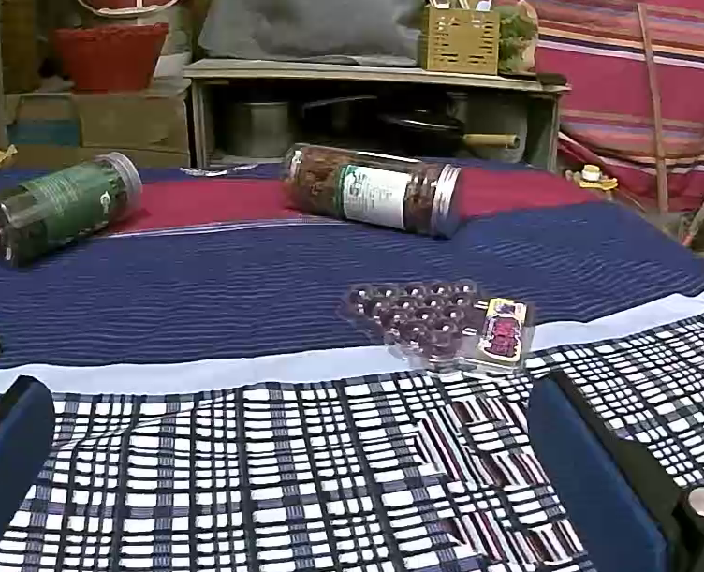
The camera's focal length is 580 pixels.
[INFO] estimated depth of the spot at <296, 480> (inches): 8.9
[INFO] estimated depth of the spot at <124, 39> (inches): 36.9
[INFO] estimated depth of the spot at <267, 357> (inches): 12.0
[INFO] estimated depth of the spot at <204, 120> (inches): 41.6
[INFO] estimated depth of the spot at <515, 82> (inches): 41.1
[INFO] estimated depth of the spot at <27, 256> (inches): 14.6
